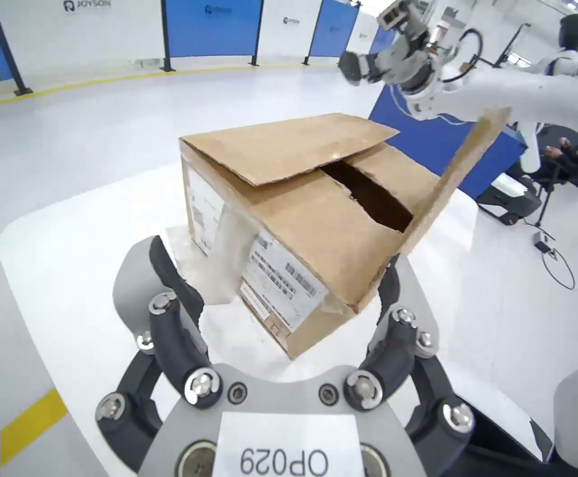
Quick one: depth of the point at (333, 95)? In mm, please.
approximately 3158 millimetres

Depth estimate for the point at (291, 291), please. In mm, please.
approximately 201 millimetres

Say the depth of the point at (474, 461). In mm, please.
approximately 498 millimetres

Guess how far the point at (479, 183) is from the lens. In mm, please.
approximately 890 millimetres

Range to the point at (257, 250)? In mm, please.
approximately 209 millimetres

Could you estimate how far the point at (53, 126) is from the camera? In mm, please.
approximately 1387 millimetres

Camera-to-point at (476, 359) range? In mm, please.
approximately 1060 millimetres

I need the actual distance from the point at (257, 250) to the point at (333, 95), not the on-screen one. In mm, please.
approximately 3770 millimetres

